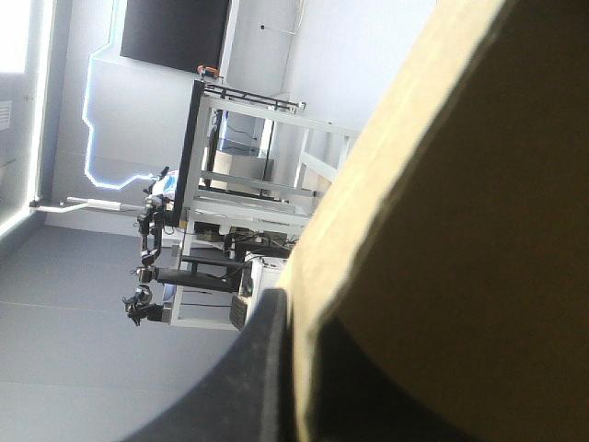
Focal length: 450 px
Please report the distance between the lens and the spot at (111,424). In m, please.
2.78 m

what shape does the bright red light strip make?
the light strip is actually bluish white, not red, and it makes an angular zigzag line.

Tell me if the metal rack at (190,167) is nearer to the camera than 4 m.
yep

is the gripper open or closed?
can't tell from this view

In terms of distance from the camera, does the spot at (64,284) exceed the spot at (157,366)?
yep

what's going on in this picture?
it's a sideways view of a lab-like room with a white frame workstation, a dark jointed arm and glowing lights, with a big blurry tan surface close up blocking much of the view.

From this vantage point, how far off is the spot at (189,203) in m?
2.41 m

